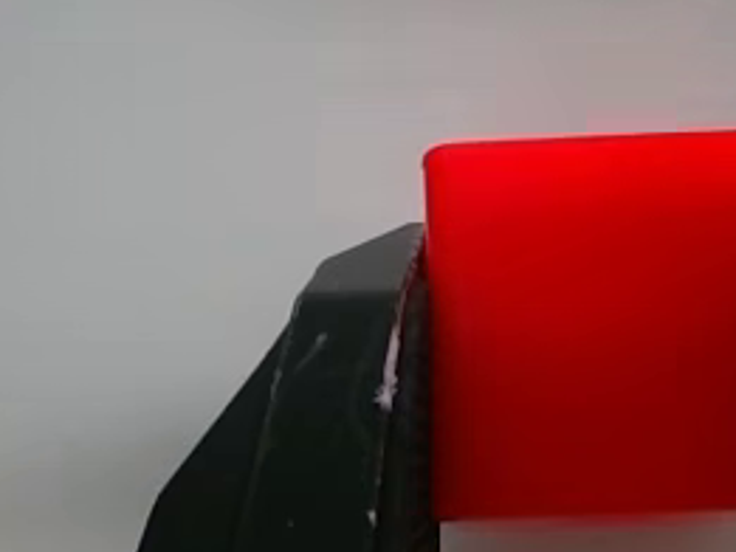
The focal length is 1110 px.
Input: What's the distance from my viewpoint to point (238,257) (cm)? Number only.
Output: 11.4
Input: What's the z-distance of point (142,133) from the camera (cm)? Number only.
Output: 11.8
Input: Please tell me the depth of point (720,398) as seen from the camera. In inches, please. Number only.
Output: 3.2
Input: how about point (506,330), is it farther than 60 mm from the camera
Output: yep
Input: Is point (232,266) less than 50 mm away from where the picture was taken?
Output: nope
